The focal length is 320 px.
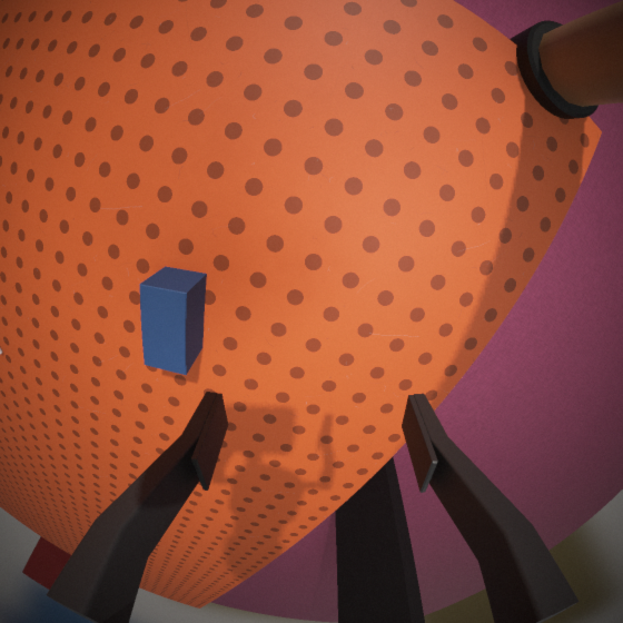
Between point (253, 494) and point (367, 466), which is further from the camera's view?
point (253, 494)

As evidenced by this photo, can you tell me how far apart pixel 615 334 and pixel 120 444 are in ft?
6.51

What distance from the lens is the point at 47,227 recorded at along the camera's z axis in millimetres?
227

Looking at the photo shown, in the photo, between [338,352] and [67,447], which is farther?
[67,447]

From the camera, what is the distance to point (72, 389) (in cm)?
30.6

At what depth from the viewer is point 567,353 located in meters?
1.16

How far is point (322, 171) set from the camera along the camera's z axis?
213 mm

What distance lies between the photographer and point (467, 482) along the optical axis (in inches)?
2.93

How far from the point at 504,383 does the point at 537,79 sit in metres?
1.36

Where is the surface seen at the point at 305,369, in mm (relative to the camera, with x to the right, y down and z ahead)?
(-5, 52, 280)

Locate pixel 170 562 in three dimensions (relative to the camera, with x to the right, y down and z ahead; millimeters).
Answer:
(-319, 568, 516)

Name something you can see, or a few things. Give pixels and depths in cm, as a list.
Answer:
- block (172, 318): 21.2 cm

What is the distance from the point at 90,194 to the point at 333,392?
0.933 feet

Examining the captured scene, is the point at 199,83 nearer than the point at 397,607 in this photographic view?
Yes

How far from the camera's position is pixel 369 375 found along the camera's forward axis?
0.28 m

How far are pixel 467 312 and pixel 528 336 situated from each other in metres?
1.17

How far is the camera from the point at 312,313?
0.26 metres

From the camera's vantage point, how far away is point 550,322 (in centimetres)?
109.6
